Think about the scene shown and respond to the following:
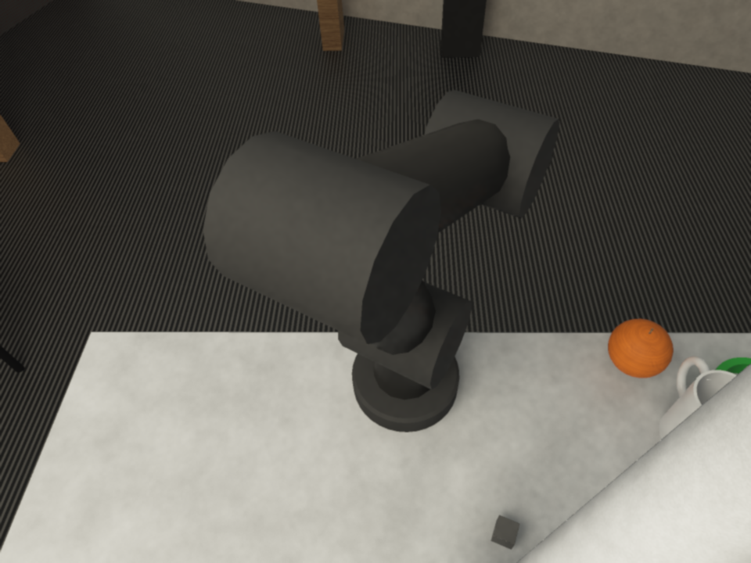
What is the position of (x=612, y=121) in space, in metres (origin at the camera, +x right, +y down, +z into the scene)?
(1.098, -0.742, 2.528)

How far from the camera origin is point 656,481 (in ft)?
0.55

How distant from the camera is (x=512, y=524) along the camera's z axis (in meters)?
0.57

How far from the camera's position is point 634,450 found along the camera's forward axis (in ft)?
2.09

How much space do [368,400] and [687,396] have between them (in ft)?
1.15

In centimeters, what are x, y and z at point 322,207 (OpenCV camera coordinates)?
(-2.9, -4.0, 29.4)

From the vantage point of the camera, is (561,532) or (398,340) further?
(398,340)

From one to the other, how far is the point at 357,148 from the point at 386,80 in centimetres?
55.6

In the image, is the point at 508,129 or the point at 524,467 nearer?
the point at 508,129

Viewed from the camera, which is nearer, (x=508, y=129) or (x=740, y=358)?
(x=508, y=129)

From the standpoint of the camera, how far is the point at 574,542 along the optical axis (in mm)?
219

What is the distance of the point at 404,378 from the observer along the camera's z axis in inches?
23.94

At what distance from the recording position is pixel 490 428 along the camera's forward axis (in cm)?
66.0

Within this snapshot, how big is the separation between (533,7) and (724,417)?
316.6 cm

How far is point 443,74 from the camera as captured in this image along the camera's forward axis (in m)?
2.83

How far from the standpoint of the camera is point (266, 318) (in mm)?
1922

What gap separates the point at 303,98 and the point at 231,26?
90.8cm

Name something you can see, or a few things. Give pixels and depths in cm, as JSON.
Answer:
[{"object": "block", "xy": [505, 532], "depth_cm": 56.7}]
